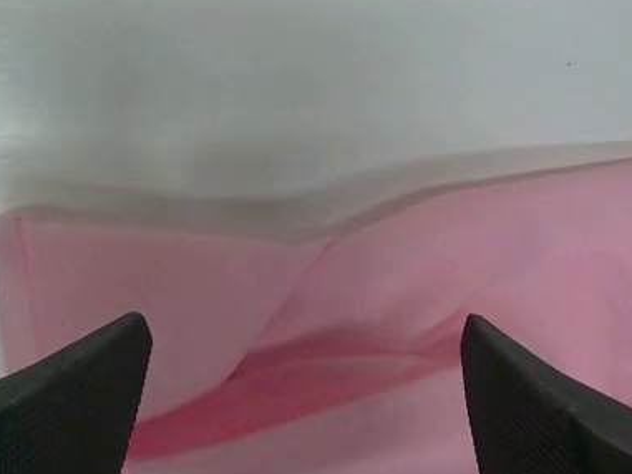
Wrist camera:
Question: Is the distance from the camera to the spot at [88, 410] greater than the distance to the spot at [126, 270]?
Answer: no

Question: Need depth of the spot at [392, 390] from the camera. Tell me briefly.
Answer: 24.1cm from the camera.

Question: What's the spatial distance between the spot at [420, 19] and the spot at [584, 7]? Tell me briefly.
Answer: About 7.2cm.

Question: Which one is less deep in the scene, the spot at [158, 302] or the spot at [420, 19]? Tell me briefly.
Answer: Should be the spot at [158, 302].

Question: How far does the camera sit from the spot at [584, 7]? Tell me briefly.
Answer: Approximately 25.5cm.

Question: Length of the straight line joining the spot at [573, 256] and the spot at [158, 302]? Tell me briefly.
Answer: That's roughly 16.4cm.

Question: distance the spot at [88, 410] and the spot at [126, 270]
Tell me briefly.
Answer: About 8.9cm apart.

